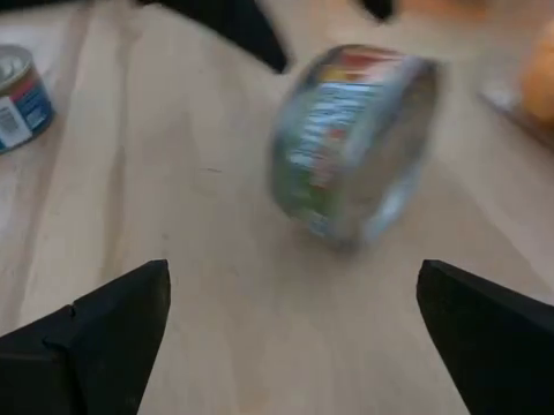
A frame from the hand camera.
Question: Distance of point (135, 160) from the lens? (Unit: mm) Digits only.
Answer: 237

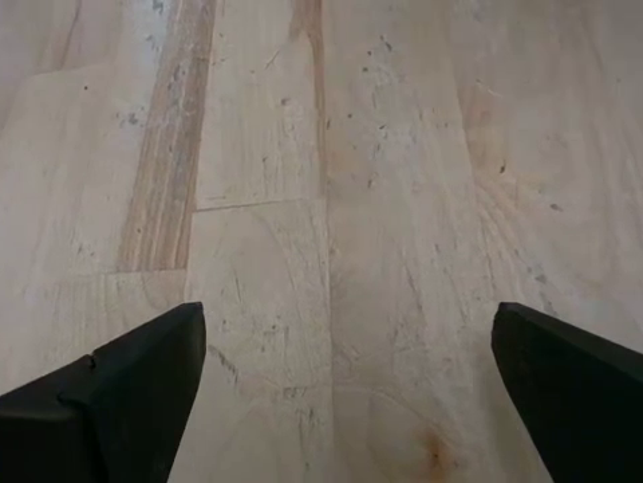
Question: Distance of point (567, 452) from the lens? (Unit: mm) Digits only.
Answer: 81

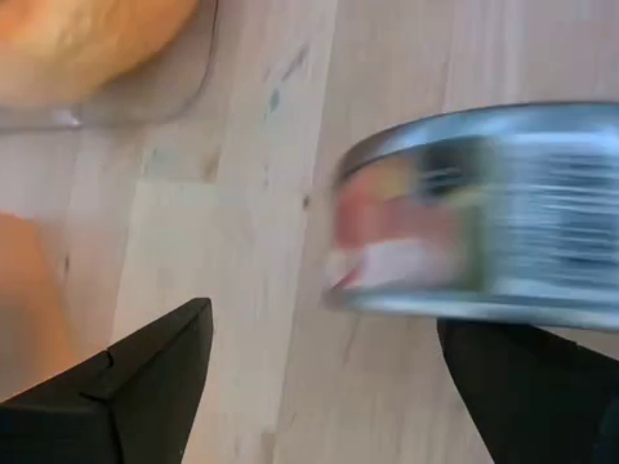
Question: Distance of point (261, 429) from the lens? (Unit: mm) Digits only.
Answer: 162

